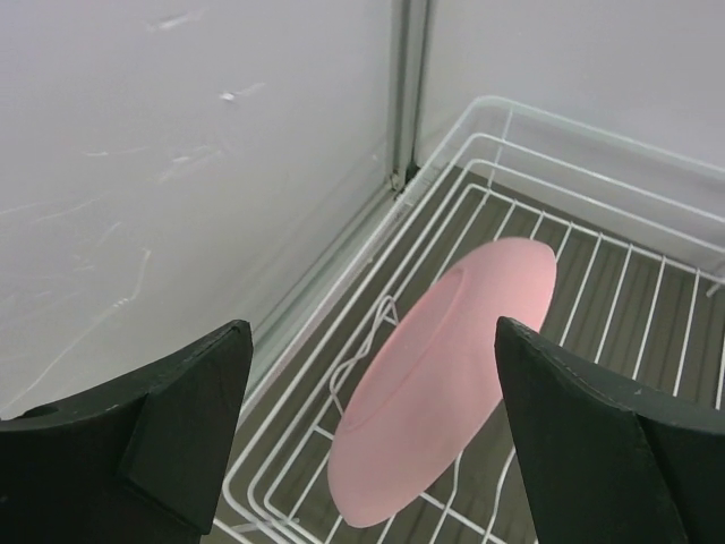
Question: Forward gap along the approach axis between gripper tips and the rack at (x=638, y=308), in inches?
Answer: 6.2 in.

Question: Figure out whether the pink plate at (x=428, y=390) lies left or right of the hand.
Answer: Right.

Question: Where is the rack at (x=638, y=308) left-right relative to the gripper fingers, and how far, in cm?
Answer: Right 24.9 cm.

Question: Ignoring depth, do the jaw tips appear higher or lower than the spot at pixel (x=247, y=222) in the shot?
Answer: Lower.

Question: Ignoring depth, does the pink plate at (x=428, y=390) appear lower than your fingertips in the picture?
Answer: Yes.

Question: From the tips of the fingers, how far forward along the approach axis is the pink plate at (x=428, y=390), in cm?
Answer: 0.5 cm.

